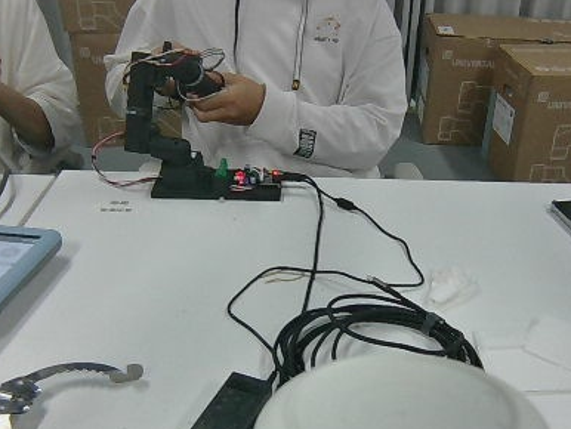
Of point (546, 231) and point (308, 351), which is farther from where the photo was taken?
point (546, 231)

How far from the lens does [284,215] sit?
1.03 metres

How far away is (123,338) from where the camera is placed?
0.79m

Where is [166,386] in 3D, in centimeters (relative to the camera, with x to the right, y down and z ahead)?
(-12.4, 17.9, 71.8)

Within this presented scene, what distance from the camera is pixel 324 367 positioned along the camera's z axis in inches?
5.70

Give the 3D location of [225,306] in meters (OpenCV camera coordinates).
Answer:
(-0.072, 0.112, 0.837)

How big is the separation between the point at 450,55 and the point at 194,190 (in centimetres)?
206.0

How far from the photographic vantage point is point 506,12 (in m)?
3.18

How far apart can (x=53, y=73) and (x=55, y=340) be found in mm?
854

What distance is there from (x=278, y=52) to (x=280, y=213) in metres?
0.44

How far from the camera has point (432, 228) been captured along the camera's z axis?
99.7 centimetres

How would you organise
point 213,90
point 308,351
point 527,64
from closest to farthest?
point 308,351 < point 213,90 < point 527,64

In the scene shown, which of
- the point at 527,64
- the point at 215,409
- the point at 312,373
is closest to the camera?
the point at 312,373

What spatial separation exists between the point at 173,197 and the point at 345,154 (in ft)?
1.30

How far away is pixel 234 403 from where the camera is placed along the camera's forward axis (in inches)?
25.91

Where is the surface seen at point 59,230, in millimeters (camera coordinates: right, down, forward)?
(-313, 23, 991)

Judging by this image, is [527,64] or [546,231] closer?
[546,231]

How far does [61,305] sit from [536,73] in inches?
81.82

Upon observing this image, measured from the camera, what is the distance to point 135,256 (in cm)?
93.4

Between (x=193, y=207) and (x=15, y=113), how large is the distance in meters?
0.50

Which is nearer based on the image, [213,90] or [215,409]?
[215,409]

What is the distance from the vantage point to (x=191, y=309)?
83.1 centimetres

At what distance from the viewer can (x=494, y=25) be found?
3.00 m
